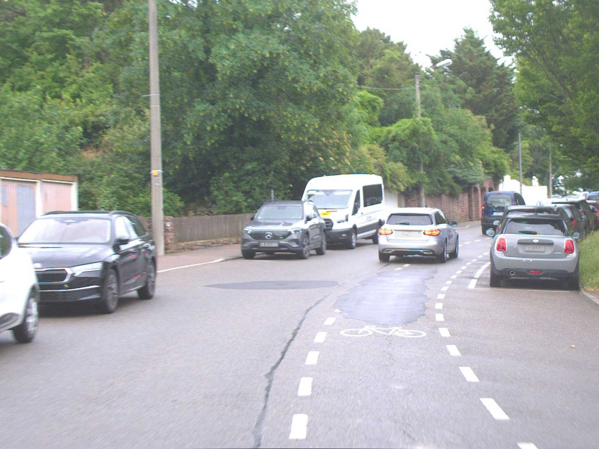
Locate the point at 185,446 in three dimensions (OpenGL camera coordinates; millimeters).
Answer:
(-772, -1487, -8662)

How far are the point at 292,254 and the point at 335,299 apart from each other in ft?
43.8

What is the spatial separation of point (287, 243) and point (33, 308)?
21488 millimetres

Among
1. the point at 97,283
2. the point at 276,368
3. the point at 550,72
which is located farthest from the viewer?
the point at 550,72

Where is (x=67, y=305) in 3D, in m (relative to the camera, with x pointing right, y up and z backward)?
(-3.26, -1.12, -17.97)

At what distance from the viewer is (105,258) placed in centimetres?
1882

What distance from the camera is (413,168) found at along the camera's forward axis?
6943 centimetres

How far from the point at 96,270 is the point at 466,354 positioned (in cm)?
616

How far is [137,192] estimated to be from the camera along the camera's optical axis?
4791 centimetres

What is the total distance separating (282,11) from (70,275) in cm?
3000

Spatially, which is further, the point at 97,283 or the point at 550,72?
the point at 550,72

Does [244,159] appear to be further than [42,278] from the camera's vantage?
Yes

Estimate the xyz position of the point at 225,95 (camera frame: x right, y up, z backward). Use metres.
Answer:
(-2.71, 4.73, -47.38)

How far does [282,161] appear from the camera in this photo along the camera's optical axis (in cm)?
4857

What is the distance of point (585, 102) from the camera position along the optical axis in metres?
27.3

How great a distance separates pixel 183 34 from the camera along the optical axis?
47.2 metres

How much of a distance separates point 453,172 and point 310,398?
6421cm

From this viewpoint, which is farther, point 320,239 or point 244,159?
point 244,159

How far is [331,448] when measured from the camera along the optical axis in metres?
8.70

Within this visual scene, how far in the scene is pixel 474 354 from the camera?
572 inches

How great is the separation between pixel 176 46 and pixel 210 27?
3369mm

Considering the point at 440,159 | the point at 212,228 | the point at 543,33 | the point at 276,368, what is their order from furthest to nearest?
the point at 440,159, the point at 212,228, the point at 543,33, the point at 276,368

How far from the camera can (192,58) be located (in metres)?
46.5
